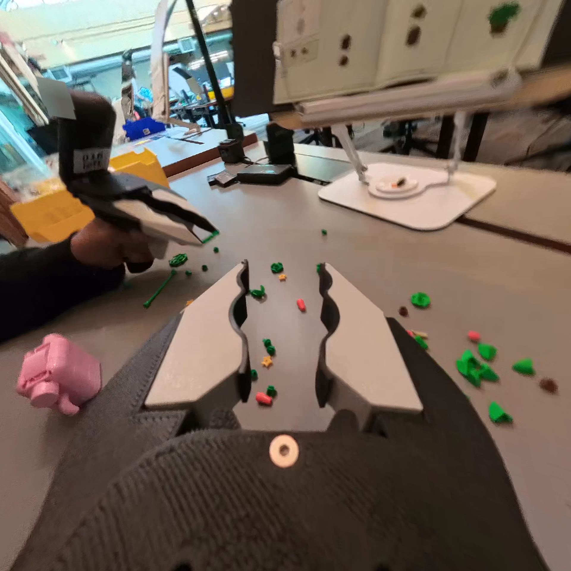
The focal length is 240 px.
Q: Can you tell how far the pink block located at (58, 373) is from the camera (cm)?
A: 19.6 centimeters
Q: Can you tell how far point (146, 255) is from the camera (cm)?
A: 32.7 centimeters
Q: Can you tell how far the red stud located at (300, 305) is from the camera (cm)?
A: 24.6 centimeters
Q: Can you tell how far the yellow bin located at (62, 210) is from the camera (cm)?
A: 47.7 centimeters
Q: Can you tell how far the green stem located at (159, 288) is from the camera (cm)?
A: 32.3 centimeters
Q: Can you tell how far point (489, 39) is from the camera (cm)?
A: 19.7 centimeters
